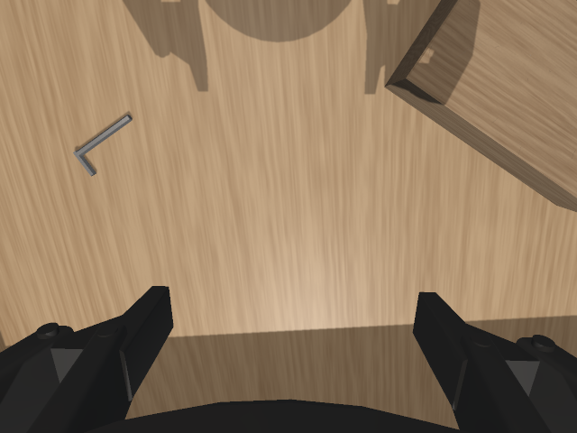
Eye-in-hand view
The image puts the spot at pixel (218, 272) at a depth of 22 centimeters.
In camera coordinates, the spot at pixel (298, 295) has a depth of 22 centimeters.
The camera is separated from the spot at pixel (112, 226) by 21 centimeters.
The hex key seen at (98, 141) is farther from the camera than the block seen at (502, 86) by 5 centimeters.
